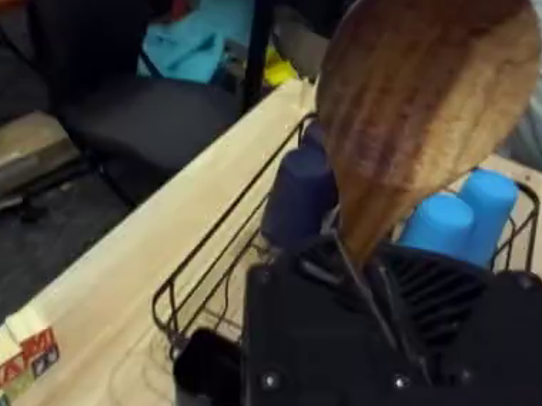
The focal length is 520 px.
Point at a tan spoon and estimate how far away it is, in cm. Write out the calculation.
Location: (428, 79)
Opposite edges: (343, 18), (472, 167)
Apparent size = √((472 - 343)² + (167 - 18)²) = 197 px
Physical size ≈ 6.9 cm
Depth = focal length × physical size / apparent size = 520 × 6.9 / 197 = 18.2 cm
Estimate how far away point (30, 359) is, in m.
0.467
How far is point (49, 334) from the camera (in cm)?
47.0
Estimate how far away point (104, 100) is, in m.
1.575
